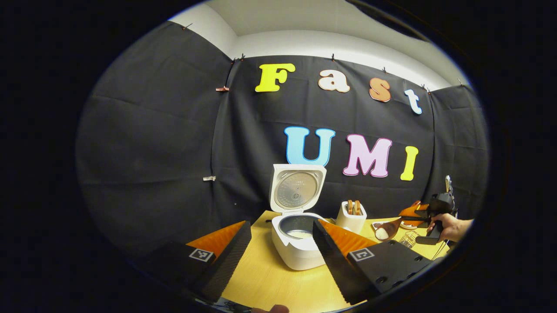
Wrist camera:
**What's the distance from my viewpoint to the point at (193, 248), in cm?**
Approximately 6.8 cm.

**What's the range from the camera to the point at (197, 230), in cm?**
Its depth is about 71.6 cm.

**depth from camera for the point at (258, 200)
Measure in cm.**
Its depth is about 96.0 cm.

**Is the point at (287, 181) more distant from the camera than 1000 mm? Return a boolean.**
false

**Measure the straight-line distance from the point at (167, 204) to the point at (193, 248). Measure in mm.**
Straight line: 745 mm.

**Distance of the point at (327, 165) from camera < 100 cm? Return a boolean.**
true

